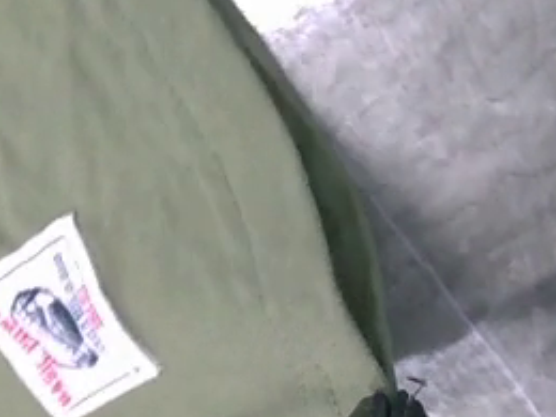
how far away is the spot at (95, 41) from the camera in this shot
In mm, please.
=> 176 mm.
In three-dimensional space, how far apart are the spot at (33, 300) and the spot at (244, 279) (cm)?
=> 5.3 cm.
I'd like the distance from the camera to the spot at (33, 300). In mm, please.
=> 199 mm.
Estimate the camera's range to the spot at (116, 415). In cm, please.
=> 20.0 cm.
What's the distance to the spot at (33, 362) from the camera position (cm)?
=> 20.6 cm.
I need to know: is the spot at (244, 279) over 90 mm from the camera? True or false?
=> True.
